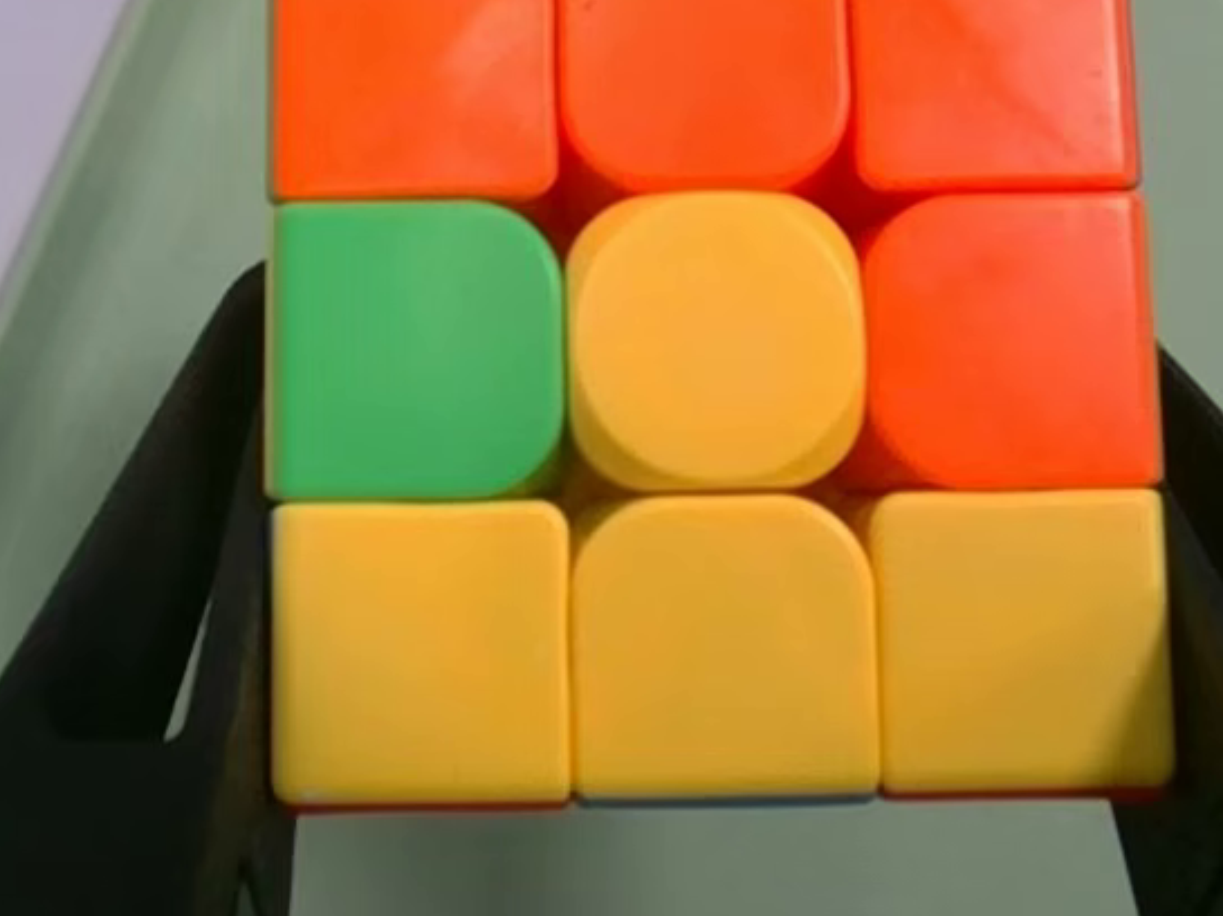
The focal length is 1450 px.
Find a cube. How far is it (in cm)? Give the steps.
Position in the image: (416, 281)
Endpoints: (414, 203), (414, 499)
Apparent span = 499 - 203 = 296 px
Actual span ≈ 2.0 cm
Depth = focal length × actual span / apparent span = 1450 × 2.0 / 296 = 9.8 cm
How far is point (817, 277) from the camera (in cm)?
9.8
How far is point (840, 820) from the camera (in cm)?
18.4
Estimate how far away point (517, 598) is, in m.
0.096
